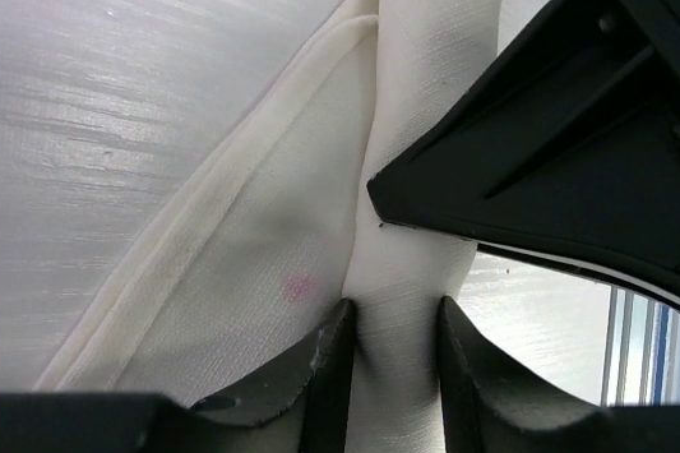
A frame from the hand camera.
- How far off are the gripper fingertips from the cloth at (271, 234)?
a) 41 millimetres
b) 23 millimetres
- a
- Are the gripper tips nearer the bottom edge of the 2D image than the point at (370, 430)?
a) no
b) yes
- a
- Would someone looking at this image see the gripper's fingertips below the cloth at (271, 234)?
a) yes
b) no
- a
